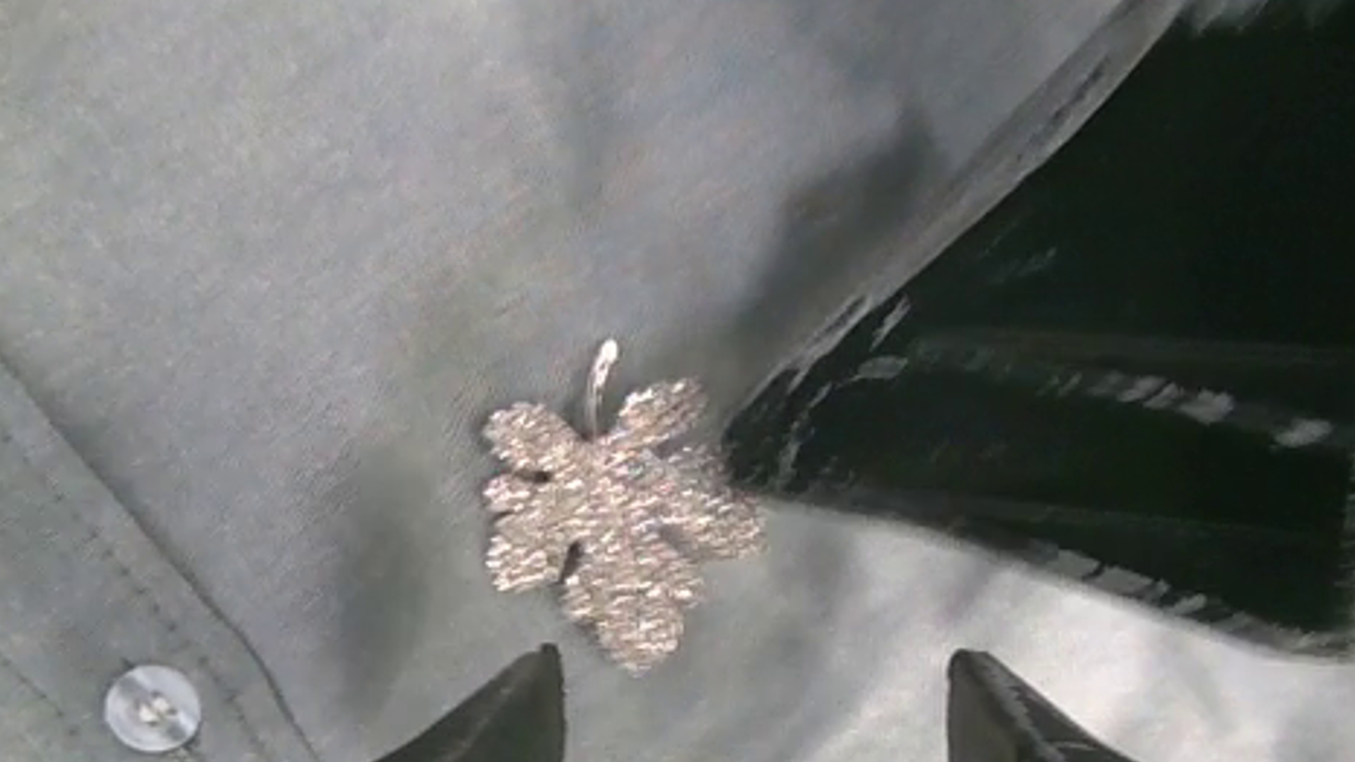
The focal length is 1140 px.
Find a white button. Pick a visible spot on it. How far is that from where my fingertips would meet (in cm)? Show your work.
Where the fingertips would meet: pixel (751, 682), depth ~ 14.9 cm
White button: pixel (155, 702), depth ~ 14.8 cm
Forward = object depth - fingertip depth = 14.8 - 14.9 = -0.1 cm
Right of the fingertips ~ -7.8 cm
Down from the fingertips ~ 0.3 cm
Total distance = sqrt(forward**2 + right**2 + down**2) = sqrt((-0.1)**2 + (-7.8)**2 + 0.3**2) = 7.8 cm
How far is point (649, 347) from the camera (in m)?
0.161
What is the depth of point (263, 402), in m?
0.148
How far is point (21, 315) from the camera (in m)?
0.139
